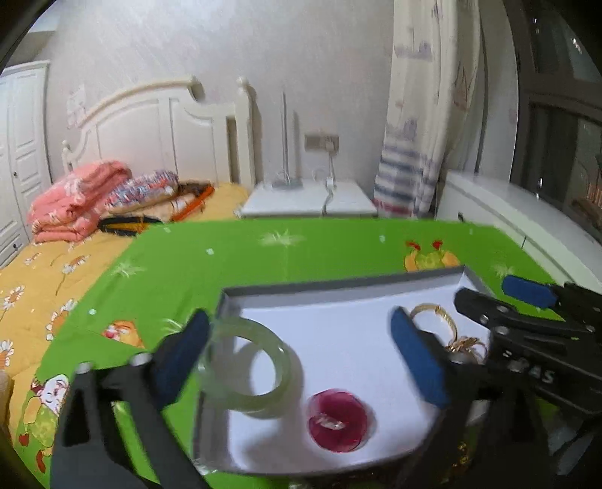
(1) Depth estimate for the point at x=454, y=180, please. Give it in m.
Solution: Approximately 0.599 meters.
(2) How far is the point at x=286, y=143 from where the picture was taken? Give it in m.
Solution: The depth is 1.098 meters.
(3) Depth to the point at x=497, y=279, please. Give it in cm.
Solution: It's roughly 25.7 centimeters from the lens.
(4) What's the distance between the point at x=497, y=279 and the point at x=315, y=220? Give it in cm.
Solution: Somewhere around 33.7 centimeters.
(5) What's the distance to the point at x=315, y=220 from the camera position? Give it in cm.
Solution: 42.5 centimeters from the camera.
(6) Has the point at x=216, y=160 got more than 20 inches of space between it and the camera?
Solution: Yes.
